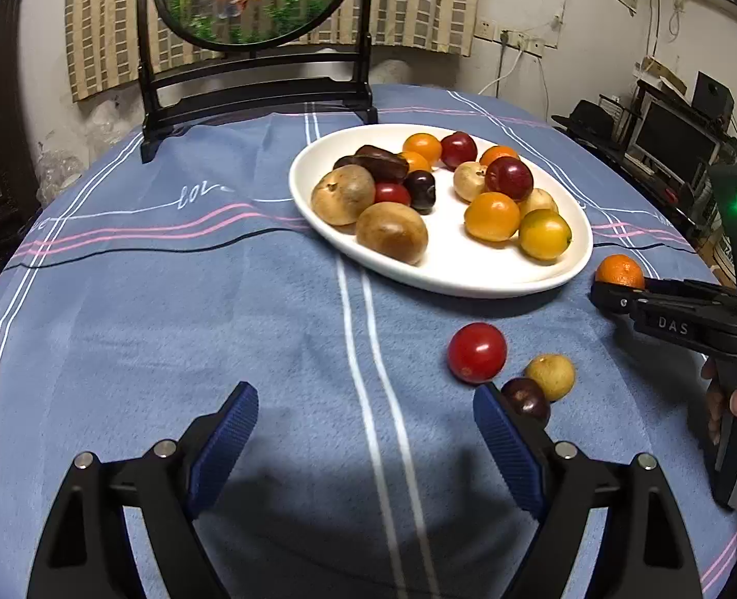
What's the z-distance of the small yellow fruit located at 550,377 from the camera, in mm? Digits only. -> 138
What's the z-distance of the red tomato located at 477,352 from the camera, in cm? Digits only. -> 14.2
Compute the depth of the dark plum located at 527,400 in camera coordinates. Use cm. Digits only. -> 12.4
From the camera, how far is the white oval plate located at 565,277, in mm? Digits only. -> 165
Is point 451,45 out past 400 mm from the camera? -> Yes.
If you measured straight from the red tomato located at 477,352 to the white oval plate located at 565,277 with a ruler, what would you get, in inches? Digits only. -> 3.2
